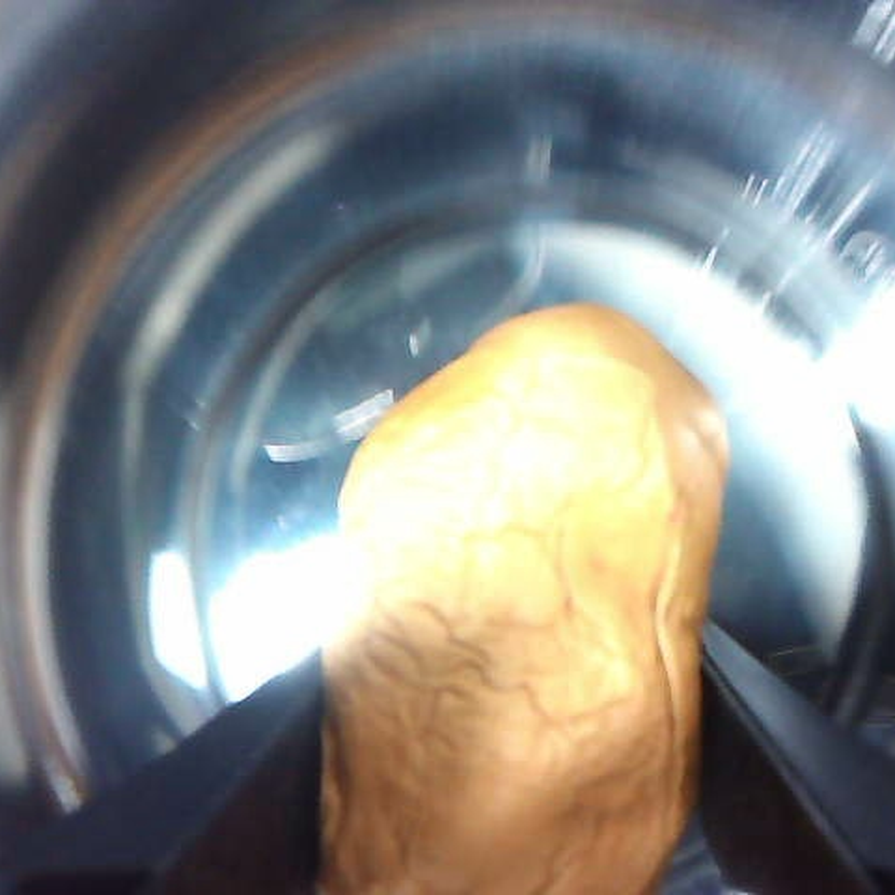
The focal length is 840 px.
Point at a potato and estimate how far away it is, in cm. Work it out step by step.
Location: (523, 618)
Endpoints: (343, 587), (701, 625)
Size in pixels = sqrt((701 - 343)^2 + (625 - 587)^2) = 360 px
True size: about 4.3 cm
Distance = focal length * true size / size in pixels = 840 * 4.3 / 360 = 10.0 cm
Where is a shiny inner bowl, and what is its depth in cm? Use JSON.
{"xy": [179, 373], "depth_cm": 16.3}
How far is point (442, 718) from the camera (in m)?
0.094
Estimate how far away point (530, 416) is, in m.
0.099
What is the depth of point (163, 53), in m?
0.132
